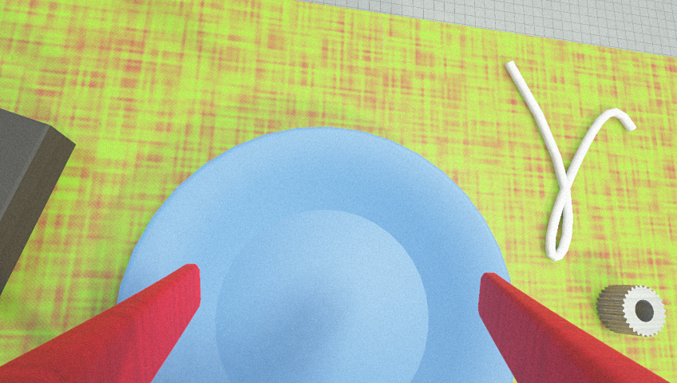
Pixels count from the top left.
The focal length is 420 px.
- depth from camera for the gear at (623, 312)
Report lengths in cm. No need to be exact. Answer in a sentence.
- The distance from the camera to the gear at (623, 312) is 27 centimetres.
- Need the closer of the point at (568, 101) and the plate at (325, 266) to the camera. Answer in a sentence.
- Looking at the point at (568, 101) and the plate at (325, 266), what sits nearer the lens is the plate at (325, 266).
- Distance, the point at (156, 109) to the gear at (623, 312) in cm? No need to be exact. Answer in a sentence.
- Measured point to point, the point at (156, 109) and the gear at (623, 312) are 32 centimetres apart.
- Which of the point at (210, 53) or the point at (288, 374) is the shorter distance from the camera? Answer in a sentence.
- Comparing the point at (210, 53) and the point at (288, 374), the smaller distance from the camera belongs to the point at (288, 374).
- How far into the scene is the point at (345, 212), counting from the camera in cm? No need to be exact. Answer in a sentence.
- The distance between the lens and the point at (345, 212) is 27 centimetres.
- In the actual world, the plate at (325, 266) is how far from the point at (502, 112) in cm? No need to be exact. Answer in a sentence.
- The point at (502, 112) lies at a distance from the plate at (325, 266) of about 17 centimetres.
